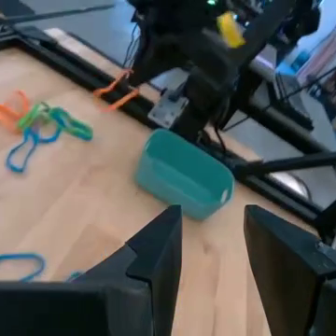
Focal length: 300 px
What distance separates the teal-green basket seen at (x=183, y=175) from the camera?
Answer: 53.5 centimetres
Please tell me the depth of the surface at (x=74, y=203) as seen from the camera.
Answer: 38.8 centimetres
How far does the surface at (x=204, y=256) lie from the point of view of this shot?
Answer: 42.6 centimetres
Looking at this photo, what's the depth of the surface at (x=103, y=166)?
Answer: 46.4 centimetres
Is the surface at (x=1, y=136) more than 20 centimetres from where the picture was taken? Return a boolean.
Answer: true
